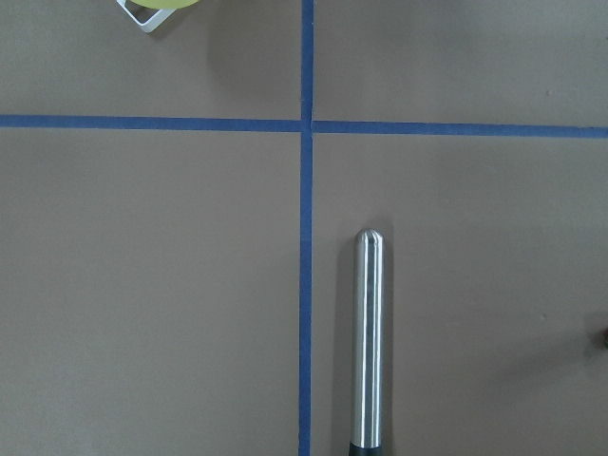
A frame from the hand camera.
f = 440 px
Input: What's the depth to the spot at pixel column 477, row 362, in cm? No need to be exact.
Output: 38 cm
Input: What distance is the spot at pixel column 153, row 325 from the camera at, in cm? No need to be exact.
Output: 36 cm
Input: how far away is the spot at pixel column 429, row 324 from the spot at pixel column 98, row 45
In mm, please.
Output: 354 mm
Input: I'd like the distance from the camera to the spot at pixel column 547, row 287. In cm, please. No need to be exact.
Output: 38 cm
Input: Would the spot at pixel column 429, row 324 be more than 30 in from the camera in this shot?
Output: No
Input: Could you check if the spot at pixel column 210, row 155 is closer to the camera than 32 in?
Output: Yes
